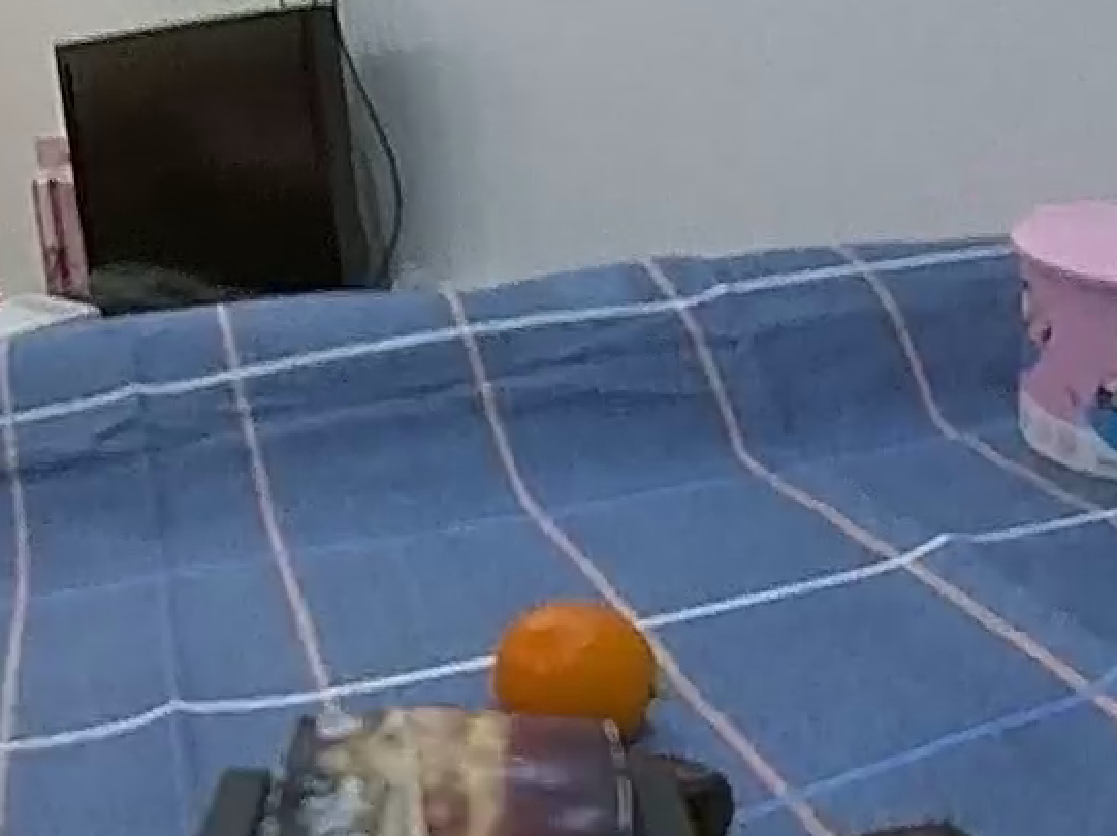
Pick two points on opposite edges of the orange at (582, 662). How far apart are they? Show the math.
Real span ≈ 3.8 cm
Opposite edges: (498, 647), (655, 676)
Span in pixels = √((655 - 498)² + (676 - 647)²) = 160 px
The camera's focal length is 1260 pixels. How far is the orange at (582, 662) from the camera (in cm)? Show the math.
Distance = focal length · real span / span in pixels = 1260 · 3.8 / 160 = 29.9 cm
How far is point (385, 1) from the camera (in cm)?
170.4
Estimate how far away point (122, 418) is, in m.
0.46
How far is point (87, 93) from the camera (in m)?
2.08
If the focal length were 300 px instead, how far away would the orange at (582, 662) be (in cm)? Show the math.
Distance = focal length · real span / span in pixels = 300 · 3.8 / 160 = 7.1 cm
